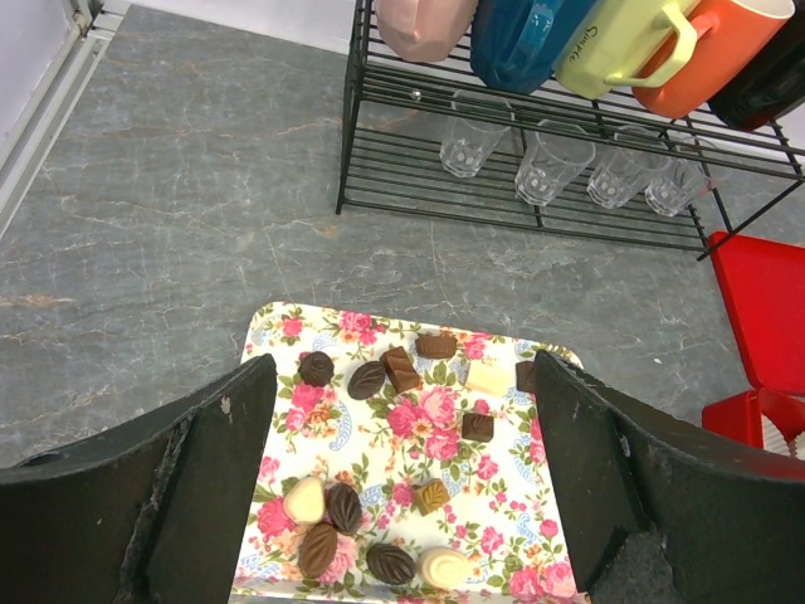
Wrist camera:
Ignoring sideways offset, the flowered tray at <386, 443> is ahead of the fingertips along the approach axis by 8 centimetres.
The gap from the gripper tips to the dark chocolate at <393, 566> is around 25 centimetres.
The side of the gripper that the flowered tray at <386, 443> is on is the left.
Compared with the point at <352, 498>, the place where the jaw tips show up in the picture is higher.
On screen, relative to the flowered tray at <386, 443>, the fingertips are higher.
